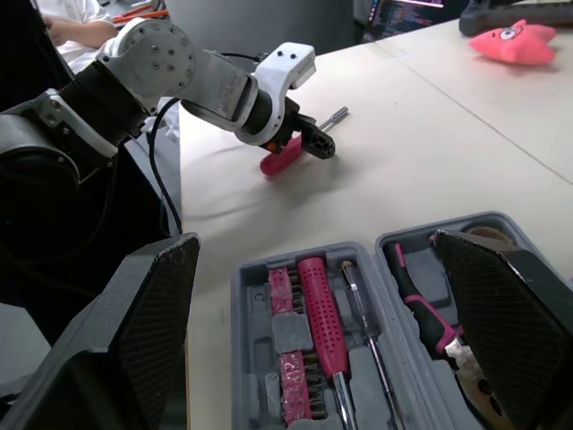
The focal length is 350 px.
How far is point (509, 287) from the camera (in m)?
0.069
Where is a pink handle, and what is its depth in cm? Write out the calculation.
Pixel: (329, 344)
Edges: (310, 320), (337, 313)
Span in the image = √((337 - 310)² + (320 - 313)²) = 28 px
Physical span ≈ 2.1 cm
Depth = focal length · physical span / span in the image = 350 · 2.1 / 28 = 26.2 cm
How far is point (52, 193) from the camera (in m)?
0.251
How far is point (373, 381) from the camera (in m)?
0.229
